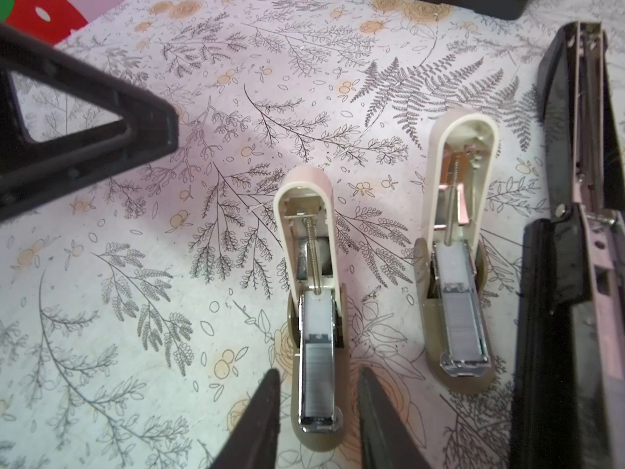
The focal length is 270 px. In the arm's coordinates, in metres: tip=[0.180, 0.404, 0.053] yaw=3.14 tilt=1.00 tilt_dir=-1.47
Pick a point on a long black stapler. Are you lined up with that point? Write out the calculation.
Long black stapler: at (586, 425)
Where the gripper would land if lowered vertically: (324, 386)
Gap right in the picture: about 0.091 m
Gap up in the picture: about -0.012 m
Picture right, in the arm's axes = (cos(yaw), sin(yaw)) = (cos(3.14), sin(3.14)) = (-1.000, 0.002)
Picture up, in the arm's axes = (-sin(yaw), cos(yaw)) = (-0.002, -1.000)
Move = gap right * picture right + gap up * picture up = 0.091 * (-1.000, 0.002) + (-0.012) * (-0.002, -1.000) = (-0.091, 0.012) m
Goal = tip + move = (0.180, 0.404) + (-0.091, 0.012) = (0.089, 0.416) m
Length of the move = sqrt((-0.091)^2 + 0.012^2) = 0.092 m
Lined up (within 0.02 m)? 0.092 >= 0.02, so no
